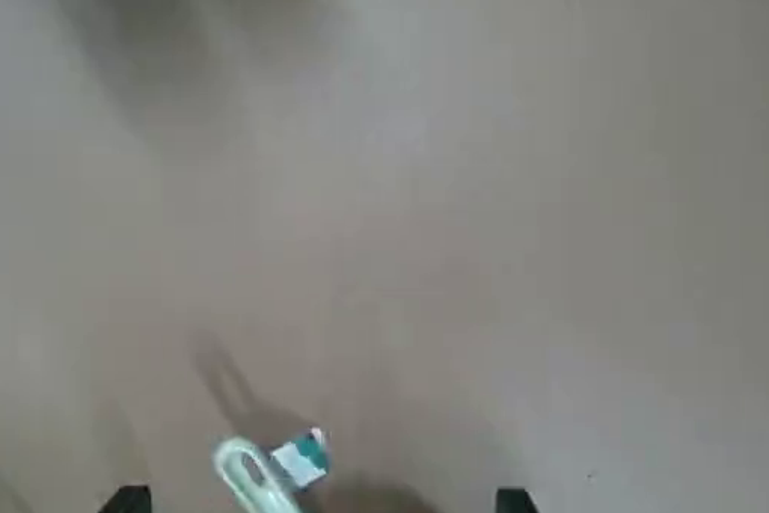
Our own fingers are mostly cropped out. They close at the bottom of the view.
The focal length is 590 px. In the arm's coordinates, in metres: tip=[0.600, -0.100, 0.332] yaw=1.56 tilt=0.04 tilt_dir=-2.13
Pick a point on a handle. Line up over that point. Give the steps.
Handle: at (243, 465)
Spot straight below the gripper: (367, 324)
Offset right in the image ≈ -0.093 m
Offset up in the image ≈ -0.099 m
Image right, in the arm's axes = (cos(yaw), sin(yaw)) = (cos(1.56), sin(1.56)) = (0.011, 1.000)
Image up, in the arm's axes = (-sin(yaw), cos(yaw)) = (-1.000, 0.011)
Move = offset right · image right + offset up · image up = -0.093 · (0.011, 1.000) + (-0.099) · (-1.000, 0.011) = (0.098, -0.094) m
Goal = tip + move = (0.600, -0.100) + (0.098, -0.094) = (0.698, -0.194) m
Length of the move = √(0.098² + (-0.094)²) = 0.136 m
Lined up to begin with (within 0.02 m)? 0.136 ≥ 0.02, so no
